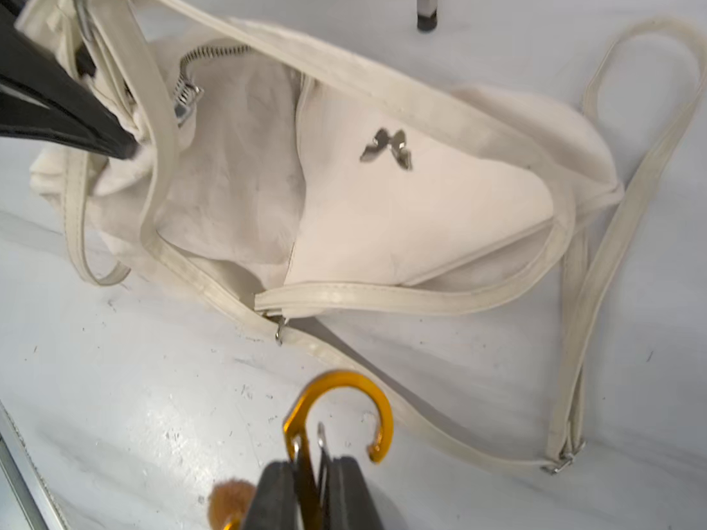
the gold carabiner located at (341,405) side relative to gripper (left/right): right
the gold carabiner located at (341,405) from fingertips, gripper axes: right by 0.7 inches, down by 4.8 inches, forward by 5.3 inches
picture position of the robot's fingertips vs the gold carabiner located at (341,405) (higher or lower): lower
